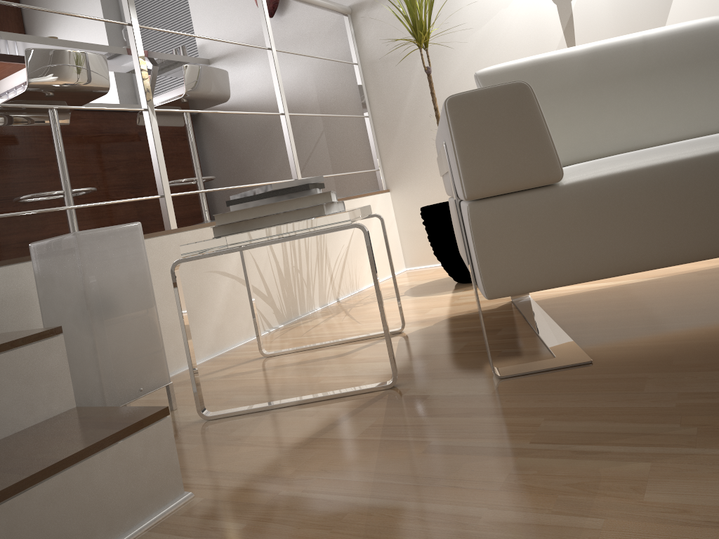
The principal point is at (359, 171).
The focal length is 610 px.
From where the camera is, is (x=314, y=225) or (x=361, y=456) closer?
(x=361, y=456)

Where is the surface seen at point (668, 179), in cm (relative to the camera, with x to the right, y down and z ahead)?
(55, 1, 110)

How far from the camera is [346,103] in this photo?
3.48 meters

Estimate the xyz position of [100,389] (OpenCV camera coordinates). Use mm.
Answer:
(-583, 493, 1385)

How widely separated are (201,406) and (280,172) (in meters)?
2.41

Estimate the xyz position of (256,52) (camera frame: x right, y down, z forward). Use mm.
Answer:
(-634, -733, 3788)

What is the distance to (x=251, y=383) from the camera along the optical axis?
5.37 ft

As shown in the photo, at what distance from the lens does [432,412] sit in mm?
1155

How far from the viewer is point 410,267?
11.0ft

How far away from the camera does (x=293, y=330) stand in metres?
2.28

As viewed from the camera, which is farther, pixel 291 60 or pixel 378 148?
pixel 291 60

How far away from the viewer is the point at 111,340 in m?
1.42

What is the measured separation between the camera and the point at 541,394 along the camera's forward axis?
114 centimetres

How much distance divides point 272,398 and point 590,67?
1242 mm

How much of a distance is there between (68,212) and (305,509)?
219 centimetres

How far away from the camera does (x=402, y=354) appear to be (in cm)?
161

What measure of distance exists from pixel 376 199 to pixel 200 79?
1.12 m

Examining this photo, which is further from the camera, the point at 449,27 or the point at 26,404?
the point at 449,27

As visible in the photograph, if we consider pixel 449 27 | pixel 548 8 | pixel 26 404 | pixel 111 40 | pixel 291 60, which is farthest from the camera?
pixel 111 40

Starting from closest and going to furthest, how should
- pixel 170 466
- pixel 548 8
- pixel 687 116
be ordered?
1. pixel 170 466
2. pixel 687 116
3. pixel 548 8

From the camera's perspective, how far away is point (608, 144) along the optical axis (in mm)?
1697

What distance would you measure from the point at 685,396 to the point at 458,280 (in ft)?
5.06

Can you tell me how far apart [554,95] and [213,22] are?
9.08ft
